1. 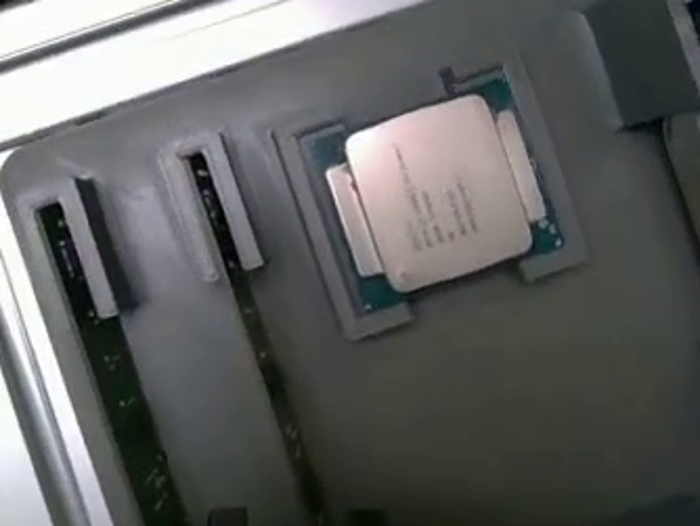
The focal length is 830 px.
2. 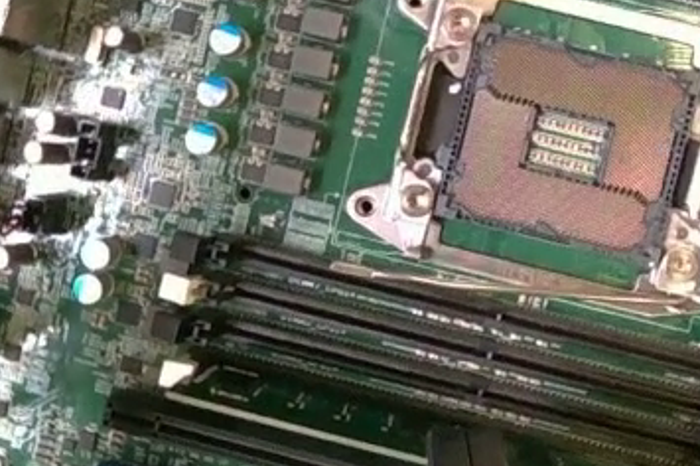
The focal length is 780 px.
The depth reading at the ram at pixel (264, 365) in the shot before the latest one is 21.6 centimetres.
